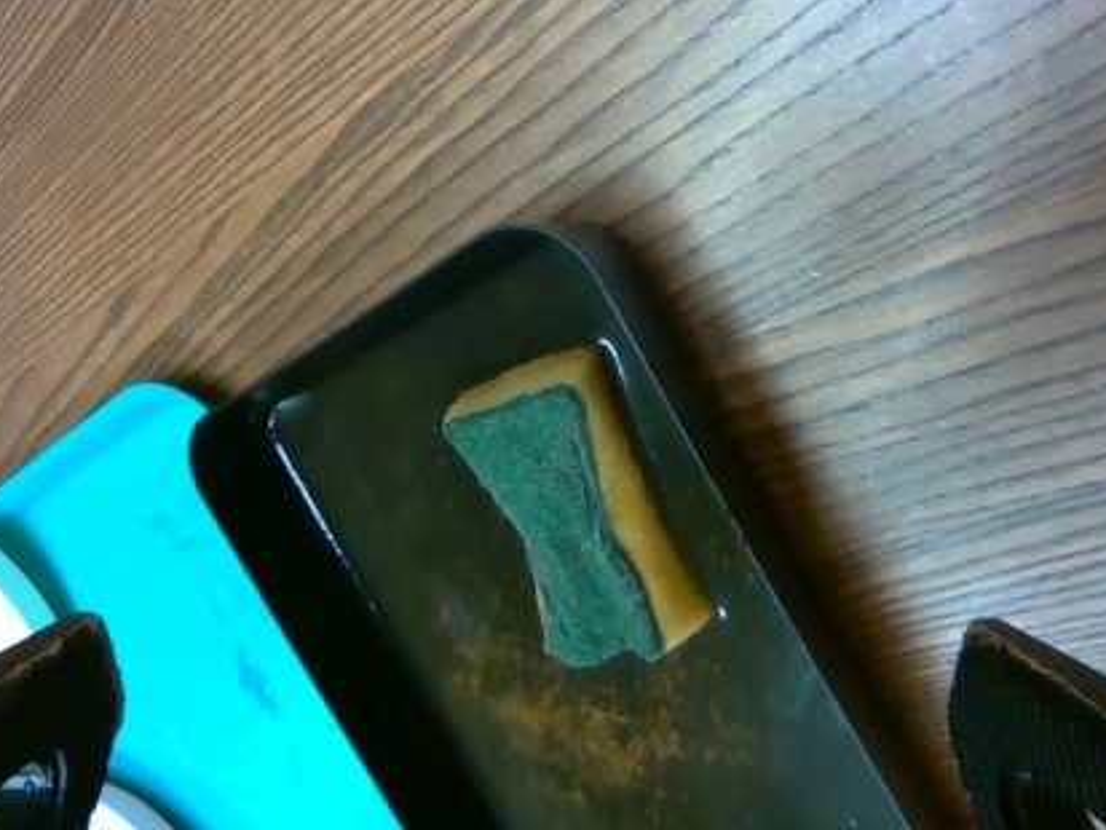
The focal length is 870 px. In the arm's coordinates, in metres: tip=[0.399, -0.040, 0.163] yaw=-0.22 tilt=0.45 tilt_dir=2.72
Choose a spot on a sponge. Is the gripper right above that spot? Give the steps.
Sponge: at (534, 432)
Where the gripper would land: (798, 287)
Offset right in the picture ≈ -0.066 m
Offset up in the picture ≈ -0.045 m
Picture right, in the arm's axes = (cos(yaw), sin(yaw)) = (cos(-0.22), sin(-0.22)) = (0.976, -0.218)
Picture up, in the arm's axes = (-sin(yaw), cos(yaw)) = (0.218, 0.976)
Move = offset right × picture right + offset up × picture up = -0.066 × (0.976, -0.218) + (-0.045) × (0.218, 0.976) = (-0.074, -0.030) m
Goal = tip + move = (0.399, -0.040) + (-0.074, -0.030) = (0.325, -0.070) m
Length of the move = √((-0.074)² + (-0.030)²) = 0.080 m
Lined up (within 0.02 m)? 0.080 ≥ 0.02, so no
